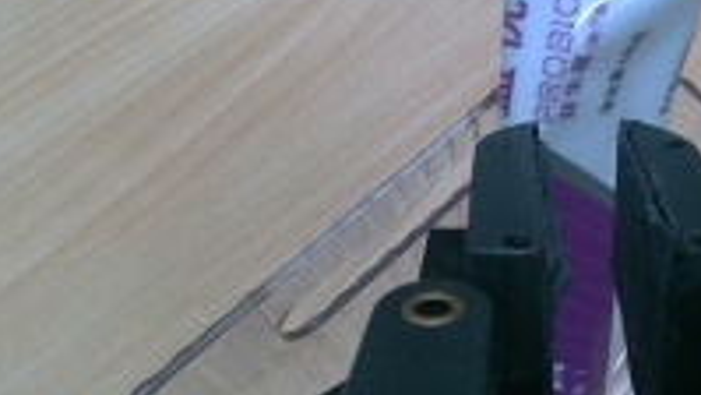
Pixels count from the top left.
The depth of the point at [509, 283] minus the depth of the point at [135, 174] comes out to -198 mm.
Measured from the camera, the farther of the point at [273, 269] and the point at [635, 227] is the point at [273, 269].
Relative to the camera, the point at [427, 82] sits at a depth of 275 mm.
